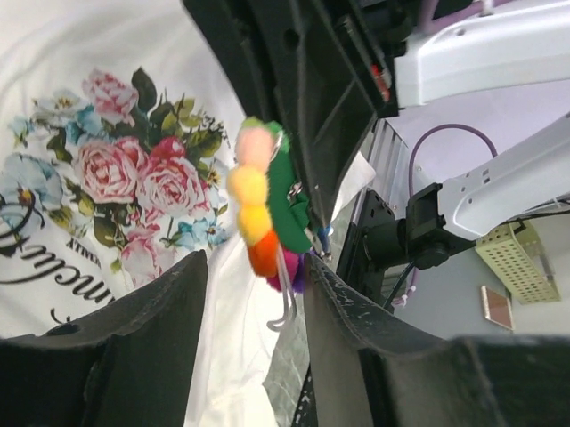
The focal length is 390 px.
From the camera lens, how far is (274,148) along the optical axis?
145 mm

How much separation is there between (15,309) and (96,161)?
132 millimetres

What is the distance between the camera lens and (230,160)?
42.3cm

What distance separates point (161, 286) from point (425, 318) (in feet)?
2.02

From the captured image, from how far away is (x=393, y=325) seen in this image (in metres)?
0.08

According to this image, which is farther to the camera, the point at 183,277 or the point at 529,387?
the point at 183,277

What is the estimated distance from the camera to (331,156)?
7.32 inches

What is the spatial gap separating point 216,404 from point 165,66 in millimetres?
342

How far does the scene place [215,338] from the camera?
13.80 inches

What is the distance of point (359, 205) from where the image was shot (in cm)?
59.4

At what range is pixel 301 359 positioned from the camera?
42.8cm

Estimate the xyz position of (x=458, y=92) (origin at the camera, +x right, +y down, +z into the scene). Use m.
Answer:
(0.128, -0.090, 0.289)

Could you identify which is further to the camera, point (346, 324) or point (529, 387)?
point (346, 324)

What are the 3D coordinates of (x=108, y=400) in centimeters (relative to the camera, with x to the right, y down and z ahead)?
(-2.7, 2.8, 5.6)

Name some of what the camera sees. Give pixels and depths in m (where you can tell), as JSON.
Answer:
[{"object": "open pin wire", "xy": [292, 305]}, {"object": "shirt", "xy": [27, 89], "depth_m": 0.300}]

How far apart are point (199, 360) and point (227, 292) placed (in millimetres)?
71

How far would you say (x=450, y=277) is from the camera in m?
0.74

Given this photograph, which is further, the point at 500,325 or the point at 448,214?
the point at 500,325
